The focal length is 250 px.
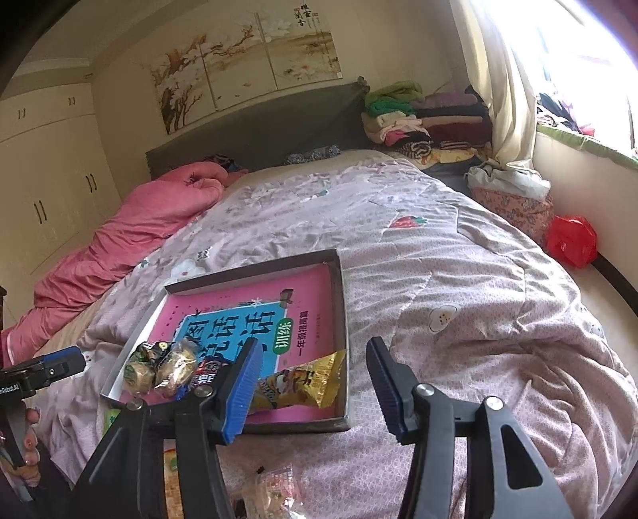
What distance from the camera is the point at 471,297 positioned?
0.650 ft

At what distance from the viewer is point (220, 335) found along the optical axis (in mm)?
280

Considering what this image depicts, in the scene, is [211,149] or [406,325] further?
[211,149]

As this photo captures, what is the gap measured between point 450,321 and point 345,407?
0.414ft

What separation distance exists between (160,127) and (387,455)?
112.96 inches

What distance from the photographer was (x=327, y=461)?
5.63 inches

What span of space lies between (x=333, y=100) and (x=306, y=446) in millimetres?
2166

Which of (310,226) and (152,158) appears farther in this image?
(152,158)

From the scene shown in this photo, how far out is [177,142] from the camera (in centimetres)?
181.0

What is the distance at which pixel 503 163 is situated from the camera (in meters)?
0.996

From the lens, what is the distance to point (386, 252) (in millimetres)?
335

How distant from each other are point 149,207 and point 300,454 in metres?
0.867

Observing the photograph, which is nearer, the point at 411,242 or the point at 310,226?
the point at 411,242

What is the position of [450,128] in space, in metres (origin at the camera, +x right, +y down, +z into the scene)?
(0.912, -1.020, 1.240)

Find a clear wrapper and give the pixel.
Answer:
(275,491)

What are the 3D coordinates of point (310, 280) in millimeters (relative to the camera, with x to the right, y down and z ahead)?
(-7, 2, 317)

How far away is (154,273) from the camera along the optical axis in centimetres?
51.4

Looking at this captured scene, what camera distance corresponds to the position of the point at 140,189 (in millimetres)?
682
